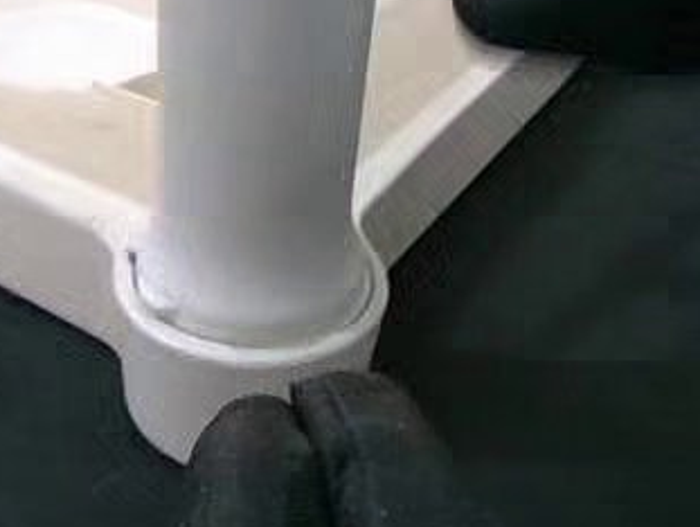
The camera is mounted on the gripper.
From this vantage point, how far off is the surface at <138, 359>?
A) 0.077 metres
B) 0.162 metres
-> B) 0.162 metres
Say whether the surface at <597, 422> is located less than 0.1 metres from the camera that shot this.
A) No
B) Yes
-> A) No
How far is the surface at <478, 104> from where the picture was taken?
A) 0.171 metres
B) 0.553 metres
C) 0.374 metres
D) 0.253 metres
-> D) 0.253 metres
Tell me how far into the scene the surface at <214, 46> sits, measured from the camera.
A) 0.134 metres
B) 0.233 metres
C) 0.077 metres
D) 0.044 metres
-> A) 0.134 metres
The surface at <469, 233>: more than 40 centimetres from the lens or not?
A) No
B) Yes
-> A) No
